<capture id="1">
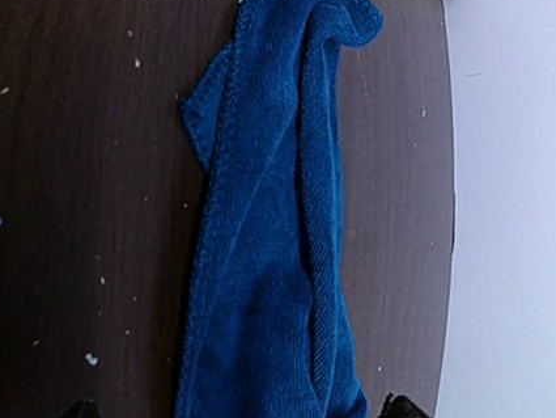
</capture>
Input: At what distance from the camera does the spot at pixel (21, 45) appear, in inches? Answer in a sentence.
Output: The camera is separated from the spot at pixel (21, 45) by 4 in.
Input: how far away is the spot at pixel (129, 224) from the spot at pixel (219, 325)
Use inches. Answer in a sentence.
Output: Taking depth into account, the spot at pixel (219, 325) and the spot at pixel (129, 224) are 2 in apart.
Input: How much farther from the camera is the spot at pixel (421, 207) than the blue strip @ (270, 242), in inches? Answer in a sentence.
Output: From the camera, the spot at pixel (421, 207) is more distant than the blue strip @ (270, 242) by 9 in.
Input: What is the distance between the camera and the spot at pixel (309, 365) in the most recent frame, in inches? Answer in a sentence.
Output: The spot at pixel (309, 365) in the most recent frame appears at a camera distance of 7 in.
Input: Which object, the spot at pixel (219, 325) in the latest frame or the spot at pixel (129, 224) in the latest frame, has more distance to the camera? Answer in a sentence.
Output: Measured from the camera, the farther of the spot at pixel (219, 325) in the latest frame and the spot at pixel (129, 224) in the latest frame is the spot at pixel (219, 325) in the latest frame.
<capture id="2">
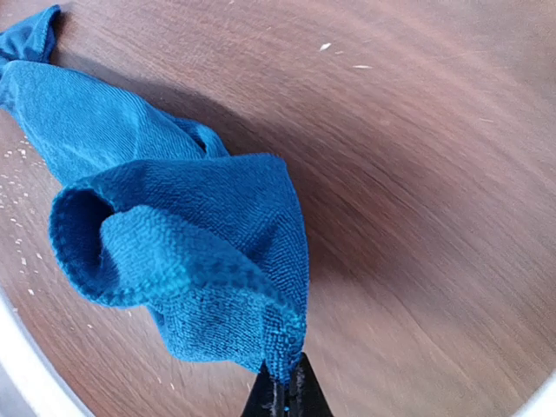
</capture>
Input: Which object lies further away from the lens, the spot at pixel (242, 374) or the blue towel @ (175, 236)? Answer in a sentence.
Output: Between the spot at pixel (242, 374) and the blue towel @ (175, 236), the object deeper in the scene is the spot at pixel (242, 374).
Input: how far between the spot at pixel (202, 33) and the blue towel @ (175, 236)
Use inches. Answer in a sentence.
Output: From the spot at pixel (202, 33) to the blue towel @ (175, 236) it is 6 in.
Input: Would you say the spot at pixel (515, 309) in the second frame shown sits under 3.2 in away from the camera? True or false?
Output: false
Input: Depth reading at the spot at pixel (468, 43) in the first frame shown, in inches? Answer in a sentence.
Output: Seen from the camera, the spot at pixel (468, 43) in the first frame shown lies at a depth of 22 in.
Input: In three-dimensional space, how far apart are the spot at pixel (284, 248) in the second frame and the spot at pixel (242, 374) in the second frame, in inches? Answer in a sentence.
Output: The distance separating the spot at pixel (284, 248) in the second frame and the spot at pixel (242, 374) in the second frame is roughly 4 in.
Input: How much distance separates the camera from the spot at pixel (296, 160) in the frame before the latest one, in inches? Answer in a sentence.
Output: The z-distance from the camera to the spot at pixel (296, 160) in the frame before the latest one is 7 in.
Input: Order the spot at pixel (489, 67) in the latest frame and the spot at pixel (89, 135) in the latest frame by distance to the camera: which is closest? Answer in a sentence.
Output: Out of the spot at pixel (489, 67) in the latest frame and the spot at pixel (89, 135) in the latest frame, closest to the camera is the spot at pixel (489, 67) in the latest frame.
